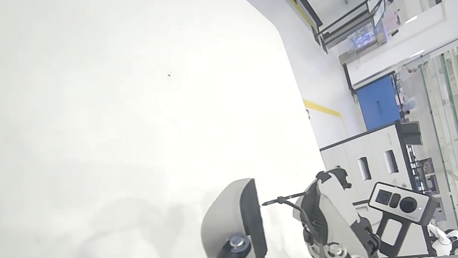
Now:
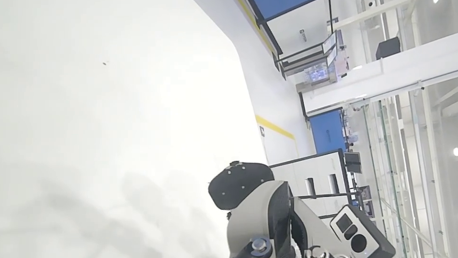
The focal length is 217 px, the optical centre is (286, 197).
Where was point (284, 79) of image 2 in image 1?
[326, 52]
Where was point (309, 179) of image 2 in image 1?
[362, 158]
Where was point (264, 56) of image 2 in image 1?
[304, 31]
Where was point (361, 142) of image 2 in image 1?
[419, 109]
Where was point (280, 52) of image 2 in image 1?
[319, 23]
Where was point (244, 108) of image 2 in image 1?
[291, 93]
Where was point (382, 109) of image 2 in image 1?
[445, 64]
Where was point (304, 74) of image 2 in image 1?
[348, 42]
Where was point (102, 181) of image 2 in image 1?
[175, 187]
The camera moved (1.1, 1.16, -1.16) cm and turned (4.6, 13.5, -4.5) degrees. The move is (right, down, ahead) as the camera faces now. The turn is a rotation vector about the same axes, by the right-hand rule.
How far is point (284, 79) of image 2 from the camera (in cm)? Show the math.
Same point in image 1: (326, 52)
Lens distortion: small
Without the rotation = (326, 52) rotated by (-4.6, -13.5, 4.5) degrees = (284, 80)
Disparity in y = 80 - 79 = 1 px, too small to triangulate
Depth by eye: about 344.1 cm
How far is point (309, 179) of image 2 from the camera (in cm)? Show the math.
Same point in image 1: (362, 158)
Lens distortion: small
Without the rotation = (362, 158) rotated by (-4.6, -13.5, 4.5) degrees = (310, 181)
Disparity in y = 181 - 179 = 2 px, too small to triangulate
Depth by eye: about 117.0 cm
